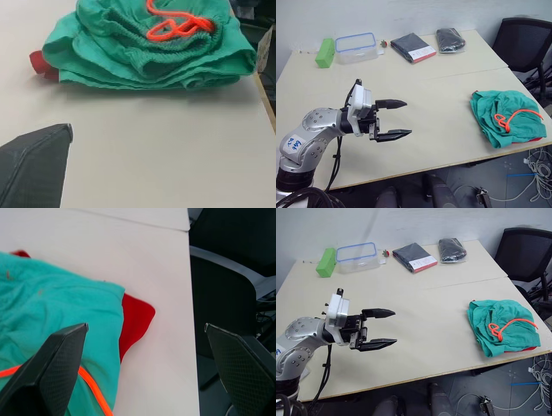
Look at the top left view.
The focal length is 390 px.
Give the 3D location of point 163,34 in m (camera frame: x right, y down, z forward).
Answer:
(0.028, -0.076, 0.432)

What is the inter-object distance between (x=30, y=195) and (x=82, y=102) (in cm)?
35.0

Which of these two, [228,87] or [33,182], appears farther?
[228,87]

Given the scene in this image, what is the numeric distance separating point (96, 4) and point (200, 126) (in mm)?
216

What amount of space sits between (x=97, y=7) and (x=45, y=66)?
98 millimetres

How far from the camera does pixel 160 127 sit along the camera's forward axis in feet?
1.24

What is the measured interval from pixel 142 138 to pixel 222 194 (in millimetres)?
96

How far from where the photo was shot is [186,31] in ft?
1.42

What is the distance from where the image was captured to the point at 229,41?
16.34 inches

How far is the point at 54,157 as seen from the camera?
0.09 meters

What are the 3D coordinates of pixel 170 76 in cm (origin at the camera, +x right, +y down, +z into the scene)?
(3.5, -2.9, 41.9)

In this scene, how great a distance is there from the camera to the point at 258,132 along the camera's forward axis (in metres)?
0.36

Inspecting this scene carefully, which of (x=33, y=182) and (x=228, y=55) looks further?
(x=228, y=55)

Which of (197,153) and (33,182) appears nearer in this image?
(33,182)

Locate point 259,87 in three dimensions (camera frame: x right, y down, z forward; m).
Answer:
(0.133, -0.018, 0.425)

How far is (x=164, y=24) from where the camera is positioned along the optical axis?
44.6 centimetres

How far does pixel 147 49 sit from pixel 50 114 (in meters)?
0.13

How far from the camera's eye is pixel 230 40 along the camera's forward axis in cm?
41.5

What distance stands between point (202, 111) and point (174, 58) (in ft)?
0.21

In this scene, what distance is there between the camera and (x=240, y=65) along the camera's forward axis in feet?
1.30

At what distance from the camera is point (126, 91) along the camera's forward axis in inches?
17.06
